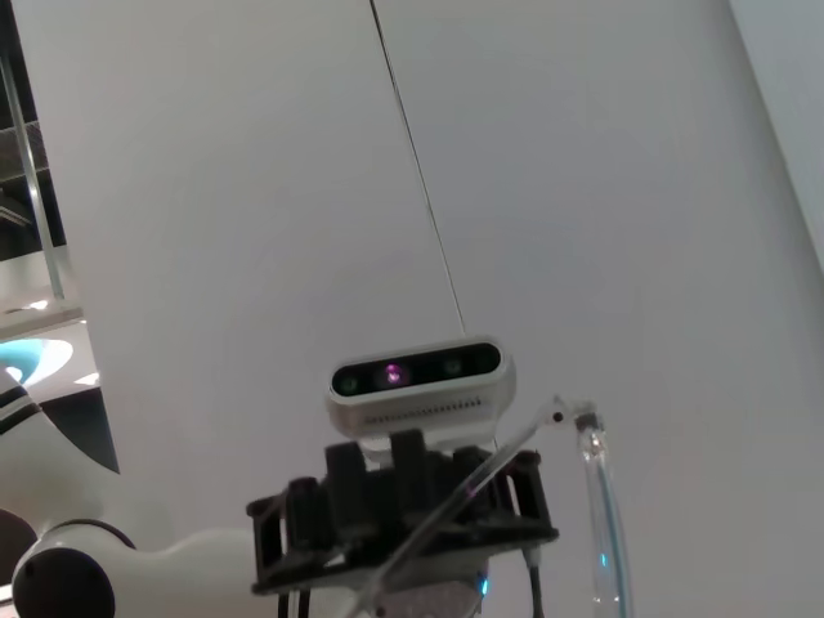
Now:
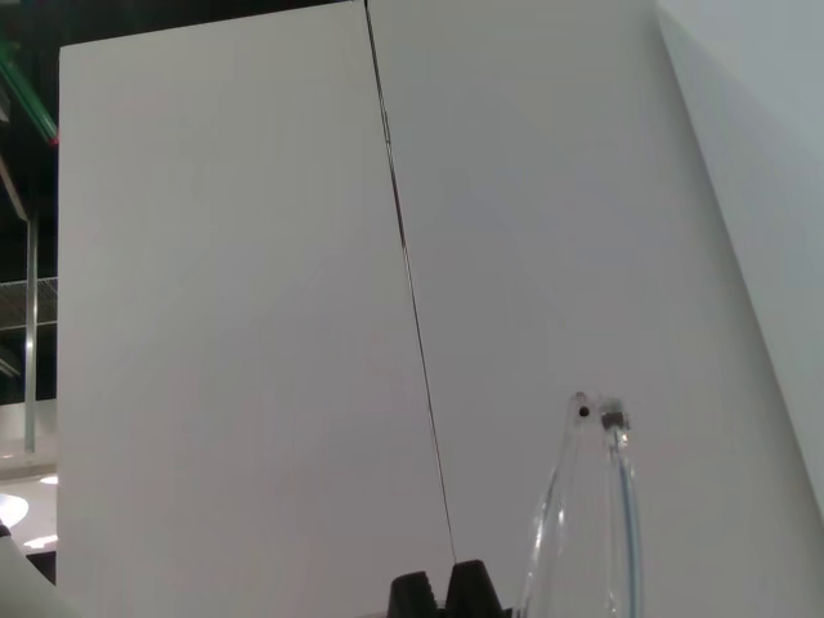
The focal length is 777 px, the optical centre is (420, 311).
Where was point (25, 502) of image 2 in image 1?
[68, 344]
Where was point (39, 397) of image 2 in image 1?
[54, 244]
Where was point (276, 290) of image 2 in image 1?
[261, 118]
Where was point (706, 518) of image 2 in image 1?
[706, 290]
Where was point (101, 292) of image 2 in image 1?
[86, 142]
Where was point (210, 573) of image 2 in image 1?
[247, 395]
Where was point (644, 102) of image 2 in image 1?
out of view
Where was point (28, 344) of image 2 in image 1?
[32, 192]
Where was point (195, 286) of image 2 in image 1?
[178, 124]
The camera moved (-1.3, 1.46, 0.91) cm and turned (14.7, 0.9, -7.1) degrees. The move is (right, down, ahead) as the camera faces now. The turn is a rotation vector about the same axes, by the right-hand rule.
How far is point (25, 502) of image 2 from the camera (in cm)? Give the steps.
Match in image 1: (68, 344)
Lens distortion: small
Without the rotation = (68, 344) rotated by (-14.7, -0.9, 7.1) degrees = (25, 503)
Shift in y = 503 - 502 = 1 px, too small to triangulate
Depth by eye ≈ 446.0 cm
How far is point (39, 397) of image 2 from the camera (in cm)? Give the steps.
Match in image 1: (54, 244)
Lens distortion: small
Without the rotation = (54, 244) rotated by (-14.7, -0.9, 7.1) degrees = (36, 398)
Shift in x = 36 - 39 = -3 px, too small to triangulate
Depth by eye ≈ 476.1 cm
